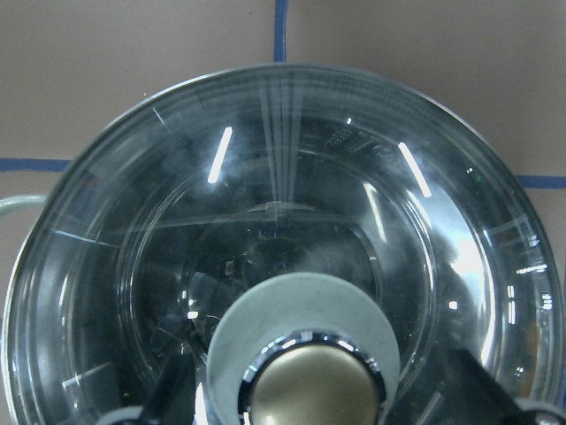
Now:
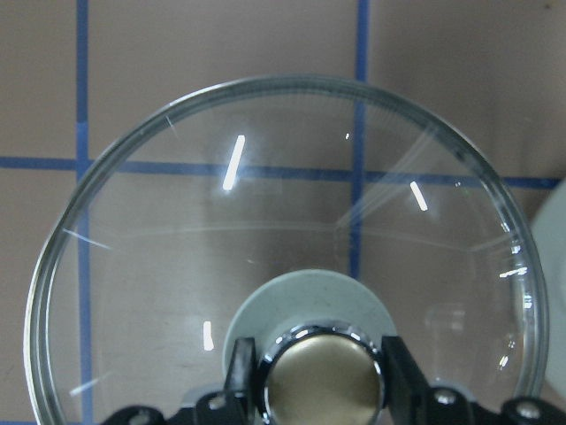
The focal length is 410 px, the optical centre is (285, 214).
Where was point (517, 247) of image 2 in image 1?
moved
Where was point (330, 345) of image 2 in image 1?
moved
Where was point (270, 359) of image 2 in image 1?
moved
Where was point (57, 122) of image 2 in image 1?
out of view
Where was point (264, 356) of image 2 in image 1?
moved
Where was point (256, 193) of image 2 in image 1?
out of view
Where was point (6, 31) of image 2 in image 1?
out of view
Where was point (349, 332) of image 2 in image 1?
moved
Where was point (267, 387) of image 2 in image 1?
moved
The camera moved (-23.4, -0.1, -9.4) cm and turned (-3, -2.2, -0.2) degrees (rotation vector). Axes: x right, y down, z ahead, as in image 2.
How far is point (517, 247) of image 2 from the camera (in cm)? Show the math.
Match in image 1: it moved, so can't triangulate
Depth by eye ≈ 20.7 cm
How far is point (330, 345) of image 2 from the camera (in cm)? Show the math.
Match in image 1: it moved, so can't triangulate
Depth by eye ≈ 14.3 cm
